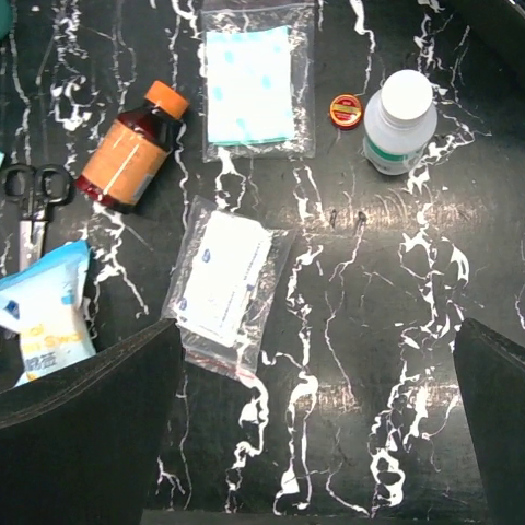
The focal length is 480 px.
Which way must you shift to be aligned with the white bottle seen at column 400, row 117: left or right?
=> right
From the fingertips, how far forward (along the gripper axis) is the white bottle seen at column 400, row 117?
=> roughly 6.1 inches
